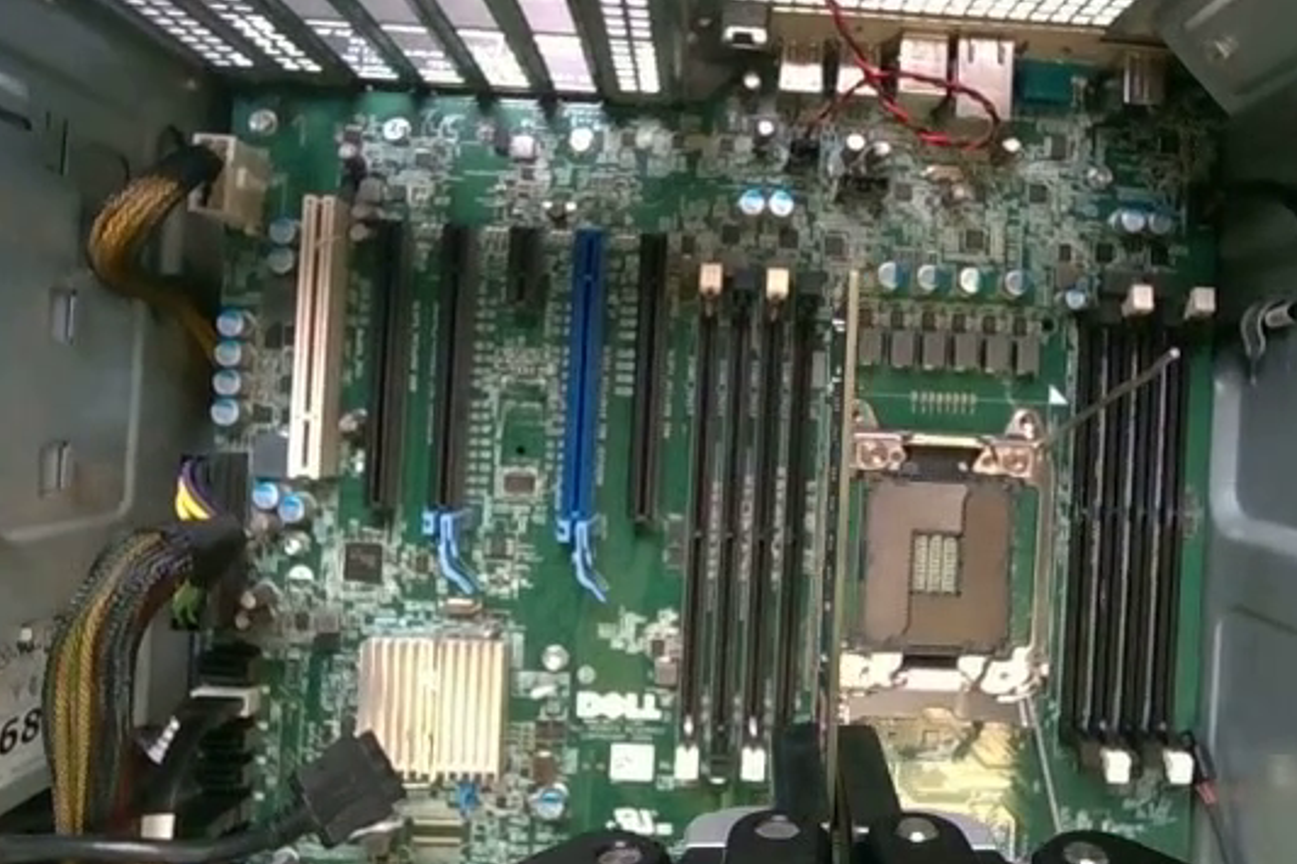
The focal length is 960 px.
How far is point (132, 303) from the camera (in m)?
0.27
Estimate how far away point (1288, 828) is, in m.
0.27
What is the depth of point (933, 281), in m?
0.31
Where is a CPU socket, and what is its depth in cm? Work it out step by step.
Location: (938, 556)
Edges: (941, 705), (952, 436)
Span in the image = √((952 - 941)² + (705 - 436)²) = 269 px
Real span ≈ 8.7 cm
Distance = focal length × real span / span in the image = 960 × 8.7 / 269 = 31.0 cm
